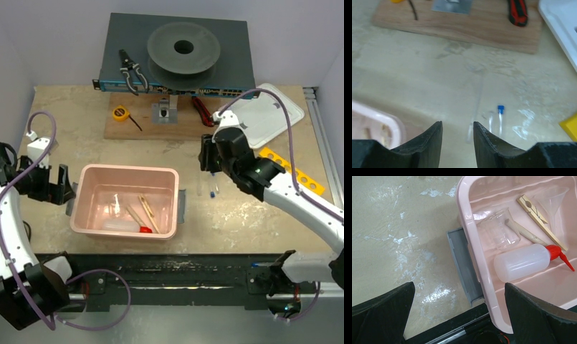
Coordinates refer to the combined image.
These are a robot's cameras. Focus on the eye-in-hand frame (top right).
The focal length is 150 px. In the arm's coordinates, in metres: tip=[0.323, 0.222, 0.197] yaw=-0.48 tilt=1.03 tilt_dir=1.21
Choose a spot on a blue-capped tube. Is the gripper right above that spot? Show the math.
Blue-capped tube: at (500, 118)
Going straight down, the gripper lands at: (474, 128)
Error right in the picture ≈ 0.053 m
Error up in the picture ≈ 0.019 m
Picture right, in the arm's axes = (cos(yaw), sin(yaw)) = (cos(-0.48), sin(-0.48)) = (0.887, -0.462)
Picture up, in the arm's axes = (-sin(yaw), cos(yaw)) = (0.462, 0.887)
Move = error right × picture right + error up × picture up = 0.053 × (0.887, -0.462) + 0.019 × (0.462, 0.887) = (0.056, -0.008) m
Goal = tip + move = (0.323, 0.222) + (0.056, -0.008) = (0.379, 0.214) m
Length of the move = √(0.056² + (-0.008)²) = 0.057 m
Lined up (within 0.02 m)? 0.057 ≥ 0.02, so no
